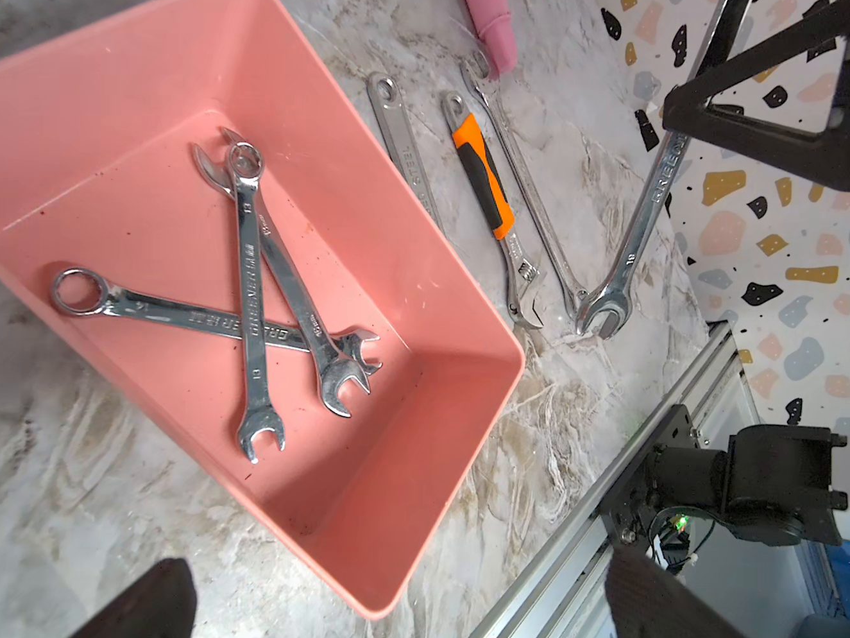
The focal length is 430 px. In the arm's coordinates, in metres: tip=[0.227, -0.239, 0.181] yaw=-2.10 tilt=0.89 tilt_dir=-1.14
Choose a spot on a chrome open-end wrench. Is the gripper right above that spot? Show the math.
Chrome open-end wrench: at (244, 162)
Going straight down, the gripper lands at: (273, 519)
Error right in the image ≈ -0.006 m
Error up in the image ≈ 0.173 m
Image right, in the arm's axes = (cos(yaw), sin(yaw)) = (cos(-2.10), sin(-2.10)) = (-0.505, -0.863)
Image up, in the arm's axes = (-sin(yaw), cos(yaw)) = (0.863, -0.505)
Move = error right × image right + error up × image up = -0.006 × (-0.505, -0.863) + 0.173 × (0.863, -0.505) = (0.152, -0.082) m
New position = tip + move = (0.227, -0.239) + (0.152, -0.082) = (0.379, -0.321) m
Distance to move = √(0.152² + (-0.082)²) = 0.173 m
Lined up (within 0.02 m)? 0.173 ≥ 0.02, so no
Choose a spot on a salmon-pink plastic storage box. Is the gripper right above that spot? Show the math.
Salmon-pink plastic storage box: at (38, 151)
Going straight down, the gripper lands at: (273, 519)
Error right in the image ≈ -0.091 m
Error up in the image ≈ 0.134 m
Image right, in the arm's axes = (cos(yaw), sin(yaw)) = (cos(-2.10), sin(-2.10)) = (-0.505, -0.863)
Image up, in the arm's axes = (-sin(yaw), cos(yaw)) = (0.863, -0.505)
Move = error right × image right + error up × image up = -0.091 × (-0.505, -0.863) + 0.134 × (0.863, -0.505) = (0.162, 0.011) m
New position = tip + move = (0.227, -0.239) + (0.162, 0.011) = (0.389, -0.228) m
Distance to move = √(0.162² + 0.011²) = 0.162 m
Lined up (within 0.02 m)? 0.162 ≥ 0.02, so no
